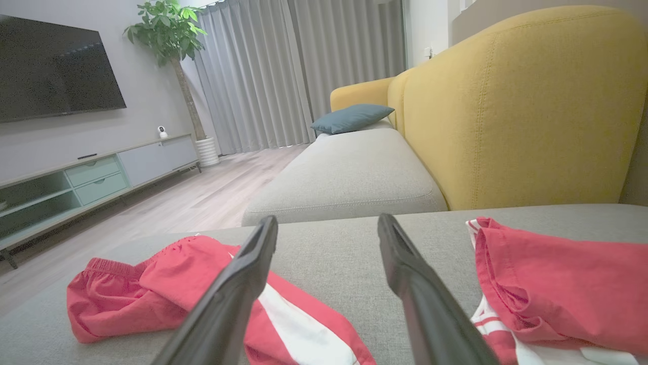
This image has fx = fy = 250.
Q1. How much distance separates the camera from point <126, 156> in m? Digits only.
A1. 2.18

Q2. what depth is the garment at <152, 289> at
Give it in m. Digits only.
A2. 0.26

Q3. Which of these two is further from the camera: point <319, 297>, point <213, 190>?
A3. point <213, 190>

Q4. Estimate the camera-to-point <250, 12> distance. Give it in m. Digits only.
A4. 3.28

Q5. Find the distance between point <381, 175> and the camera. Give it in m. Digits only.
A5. 0.69

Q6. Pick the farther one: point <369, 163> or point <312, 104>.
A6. point <312, 104>

